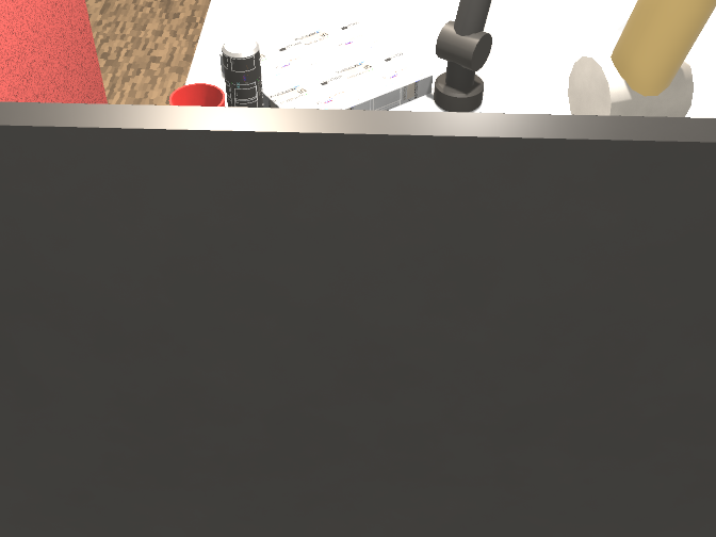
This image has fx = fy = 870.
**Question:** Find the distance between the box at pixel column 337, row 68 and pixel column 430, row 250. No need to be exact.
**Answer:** ~95 cm

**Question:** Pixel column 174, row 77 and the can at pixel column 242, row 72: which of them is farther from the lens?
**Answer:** pixel column 174, row 77

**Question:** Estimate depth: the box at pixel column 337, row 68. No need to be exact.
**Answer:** ~136 cm

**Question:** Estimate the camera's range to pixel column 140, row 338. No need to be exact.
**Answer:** ~52 cm

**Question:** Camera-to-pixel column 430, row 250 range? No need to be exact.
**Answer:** ~47 cm

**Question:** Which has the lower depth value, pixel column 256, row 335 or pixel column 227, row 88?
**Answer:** pixel column 256, row 335

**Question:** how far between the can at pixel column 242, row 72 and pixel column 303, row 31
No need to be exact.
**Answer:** ~27 cm

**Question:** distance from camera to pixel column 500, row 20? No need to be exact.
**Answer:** ~155 cm

